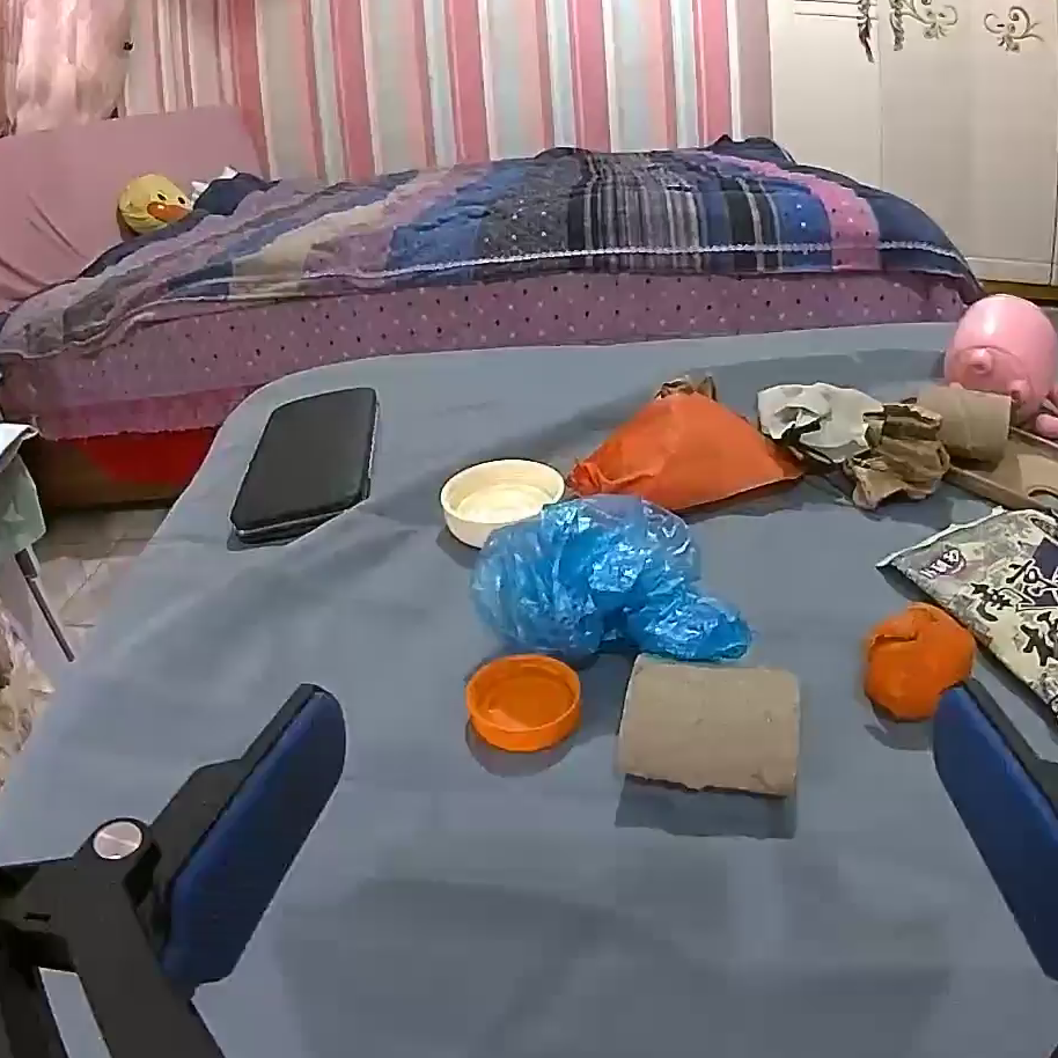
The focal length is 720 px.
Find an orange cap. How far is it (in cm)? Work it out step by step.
Position in the image: (522, 702)
Edges: (465, 704), (580, 704)
Size in the image = 580 − 465 = 115 px
Real size ≈ 4.0 cm
Distance from the camera = focal length × real size / size in the image = 720 × 4.0 / 115 = 25.0 cm
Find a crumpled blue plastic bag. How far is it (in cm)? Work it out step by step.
Position in the image: (601, 580)
Edges: (470, 583), (700, 578)
Size in the image = √((700 − 470)² + (583 − 578)²) = 230 px
Real size ≈ 8.5 cm
Distance from the camera = focal length × real size / size in the image = 720 × 8.5 / 230 = 26.6 cm
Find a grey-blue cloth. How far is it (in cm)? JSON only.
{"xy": [636, 971], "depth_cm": 15.8}
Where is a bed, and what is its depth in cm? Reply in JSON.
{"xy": [462, 254], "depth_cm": 113.0}
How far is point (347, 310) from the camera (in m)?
1.136
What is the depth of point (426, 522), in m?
0.351
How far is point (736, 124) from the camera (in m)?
2.763
